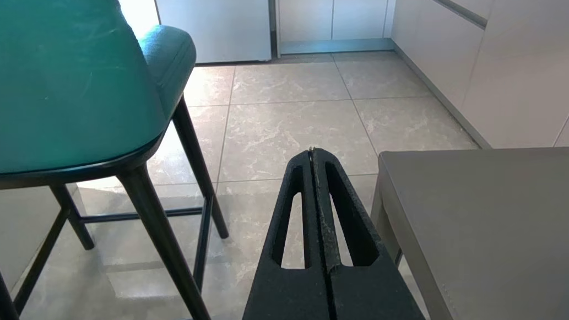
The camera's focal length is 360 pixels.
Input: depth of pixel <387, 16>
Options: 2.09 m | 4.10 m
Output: 2.09 m
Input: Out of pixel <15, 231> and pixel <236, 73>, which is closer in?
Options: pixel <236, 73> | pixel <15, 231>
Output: pixel <15, 231>
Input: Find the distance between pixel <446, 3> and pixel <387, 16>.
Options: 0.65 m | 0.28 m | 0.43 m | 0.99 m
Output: 0.65 m
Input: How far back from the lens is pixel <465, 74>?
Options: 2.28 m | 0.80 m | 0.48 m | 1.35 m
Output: 1.35 m
